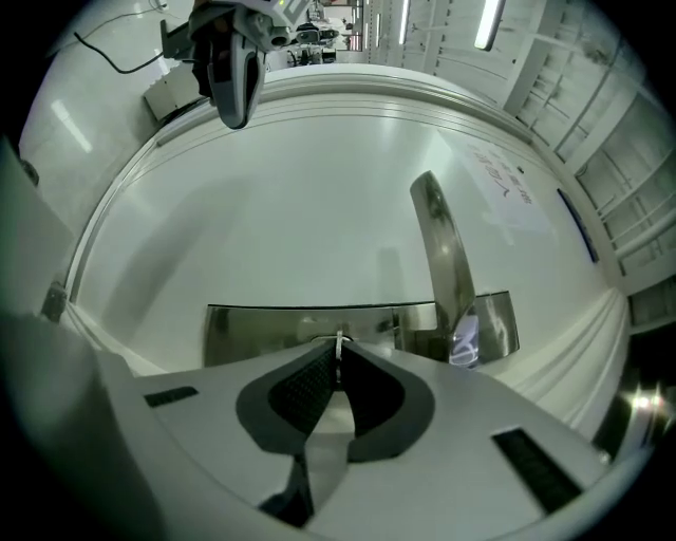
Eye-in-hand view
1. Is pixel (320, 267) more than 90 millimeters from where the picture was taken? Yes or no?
Yes.
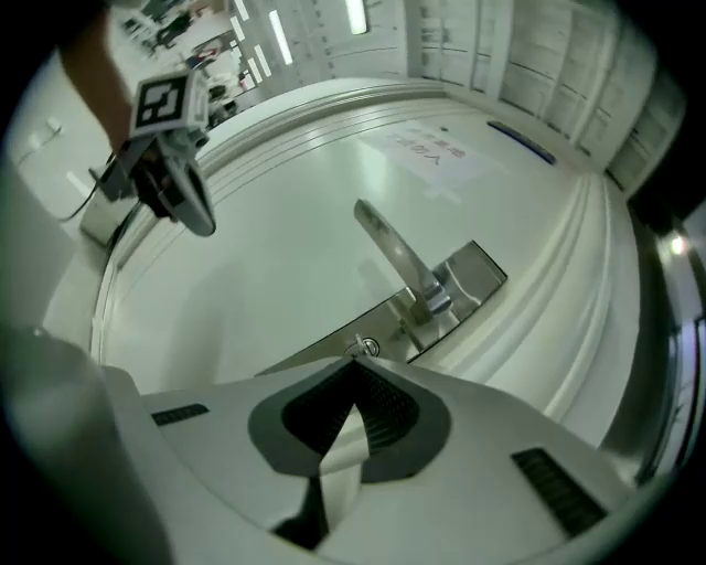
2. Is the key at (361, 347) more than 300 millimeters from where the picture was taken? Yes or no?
No.
